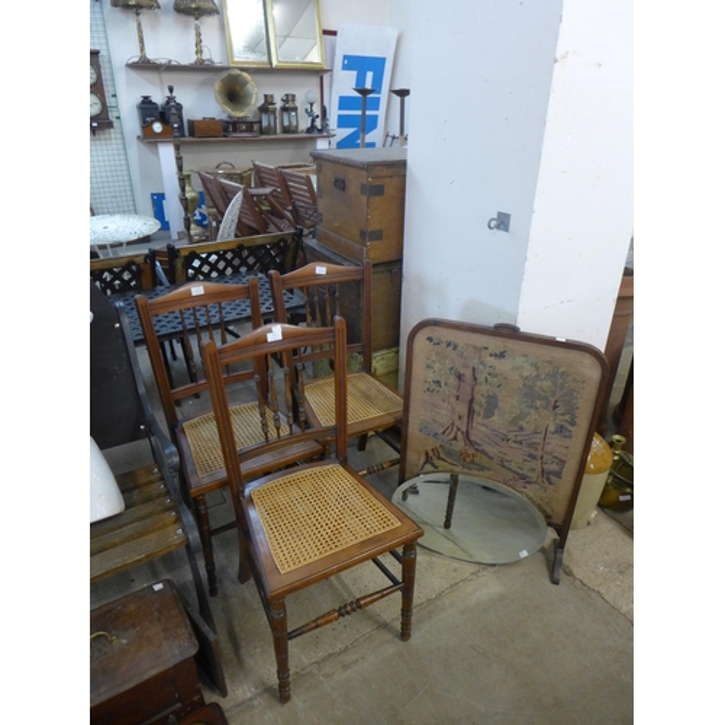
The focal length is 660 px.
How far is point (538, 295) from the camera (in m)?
1.941
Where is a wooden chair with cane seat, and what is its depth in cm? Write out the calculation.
Pixel: (305, 495)
Edge pixels: (264, 326), (337, 619)
Size in the image = sqrt((337 - 264)**2 + (619 - 326)**2) = 302 px
Physical size ~ 77.3 cm
Distance from the camera = focal length * physical size / size in the image = 660 * 77.3 / 302 = 168.9 cm
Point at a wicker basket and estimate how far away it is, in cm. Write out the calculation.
Pixel: (232, 173)
Edge pixels: (203, 168), (253, 177)
Size in the image = sqrt((253 - 203)**2 + (177 - 168)**2) = 51 px
Physical size ~ 36.2 cm
Distance from the camera = focal length * physical size / size in the image = 660 * 36.2 / 51 = 468.5 cm
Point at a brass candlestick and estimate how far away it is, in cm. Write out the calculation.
Pixel: (363, 112)
Edge pixels: (361, 147), (364, 89)
Size in the image = sqrt((364 - 361)**2 + (147 - 89)**2) = 58 px
Physical size ~ 29.2 cm
Distance from the camera = focal length * physical size / size in the image = 660 * 29.2 / 58 = 332.3 cm
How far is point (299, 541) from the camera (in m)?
1.646
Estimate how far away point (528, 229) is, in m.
1.822
